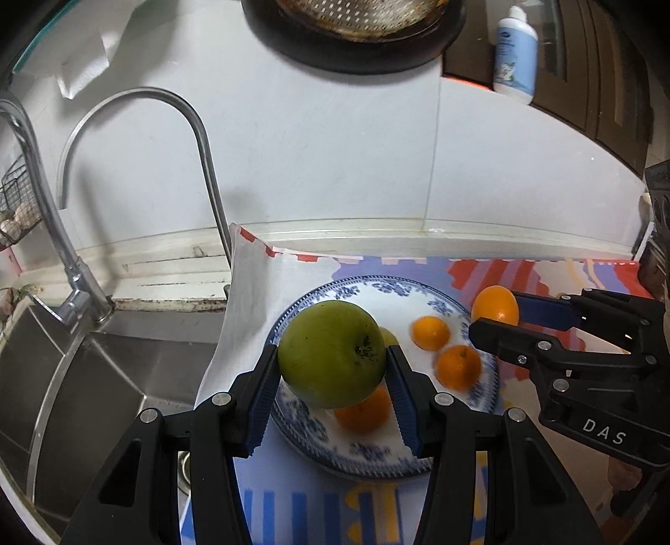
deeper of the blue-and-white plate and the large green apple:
The blue-and-white plate
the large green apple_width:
0.046 m
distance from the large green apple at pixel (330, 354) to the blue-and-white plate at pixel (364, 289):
0.200 m
